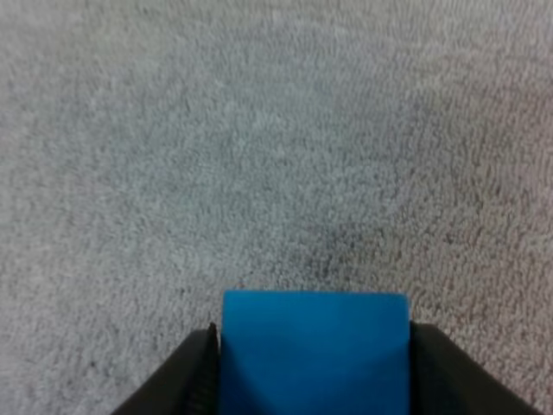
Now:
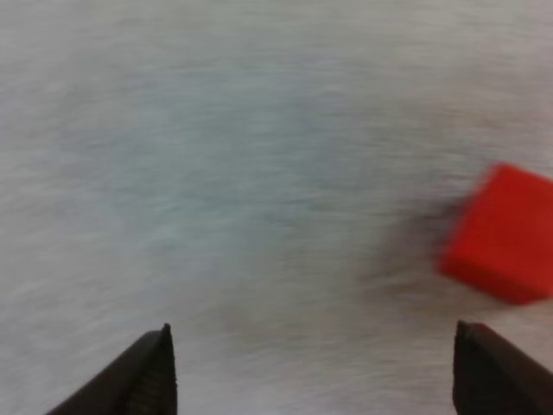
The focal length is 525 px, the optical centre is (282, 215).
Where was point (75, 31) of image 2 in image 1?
out of view
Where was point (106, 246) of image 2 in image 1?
[372, 81]
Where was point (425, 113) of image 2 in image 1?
out of view
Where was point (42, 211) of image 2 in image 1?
[299, 32]
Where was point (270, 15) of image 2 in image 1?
out of view
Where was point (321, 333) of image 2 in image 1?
out of view
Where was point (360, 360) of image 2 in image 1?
out of view
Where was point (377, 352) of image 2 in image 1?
out of view
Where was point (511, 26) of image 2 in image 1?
out of view
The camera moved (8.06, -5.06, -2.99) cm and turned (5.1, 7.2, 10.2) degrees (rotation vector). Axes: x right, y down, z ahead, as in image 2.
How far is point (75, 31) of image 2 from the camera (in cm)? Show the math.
Match in image 1: out of view, so can't triangulate
Estimated depth ≈ 27.4 cm
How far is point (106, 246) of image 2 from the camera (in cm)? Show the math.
Match in image 1: (372, 81)
Lens distortion: small
With the camera's turn undone = (372, 81) rotated by (-5.1, -7.2, -10.2) degrees = (284, 123)
Disparity in x = 284 - 106 = 178 px
Pixels from centre = 284 - 282 = 2 px
Depth = (focal length * move right - pixels from centre * move ahead) / disparity = (525 * 8.06 - 2 * (-2.99)) / 178 = (4231.5 - (-5.98)) / 178 = 4237.48 / 178 = 23.8 cm
